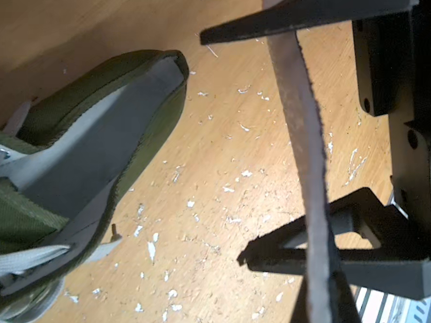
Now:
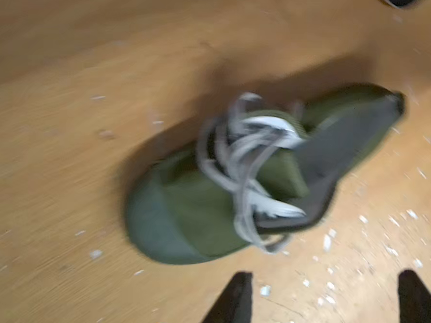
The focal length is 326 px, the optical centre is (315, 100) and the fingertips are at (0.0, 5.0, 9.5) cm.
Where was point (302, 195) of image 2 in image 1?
[57, 226]
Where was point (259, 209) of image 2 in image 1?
out of view
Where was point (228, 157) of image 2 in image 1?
out of view
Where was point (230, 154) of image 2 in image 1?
out of view
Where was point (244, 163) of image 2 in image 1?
out of view
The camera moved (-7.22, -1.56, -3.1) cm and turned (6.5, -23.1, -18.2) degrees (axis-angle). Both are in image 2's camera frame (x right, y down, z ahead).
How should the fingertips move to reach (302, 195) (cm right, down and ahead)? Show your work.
Match in image 1: (57, 226)
Lens distortion: small
With the camera's turn undone = (57, 226) rotated by (-6.5, 23.1, 18.2) degrees = (195, 184)
Disparity in x = 195 - 302 = -107 px
Pixels from centre = 195 - 315 = -120 px
Depth = (focal length * move right - pixels from centre * move ahead) / disparity = (326 * (-7.22) - (-120) * (-3.1)) / (-107) = (-2353.72 - 372) / (-107) = -2725.72 / (-107) = 25.5 cm
Right of the camera: about -1.0 cm
Down from the camera: about 7.0 cm
From the fingertips = (right, down, depth) - fingertips = (-1.0, 7.0, 25.5) - (0.0, 5.0, 9.5) = (-1.0, 2.0, 16.0) cm
Between the fingers? no
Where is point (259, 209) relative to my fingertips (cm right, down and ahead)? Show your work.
Match in image 1: out of view, so can't triangulate
Depth by eye: about 24.8 cm
Right of the camera: about -4.3 cm
Down from the camera: about 7.8 cm
From the fingertips = (right, down, depth) - fingertips = (-4.3, 7.8, 24.8) - (0.0, 5.0, 9.5) = (-4.3, 2.8, 15.3) cm
Between the fingers? no
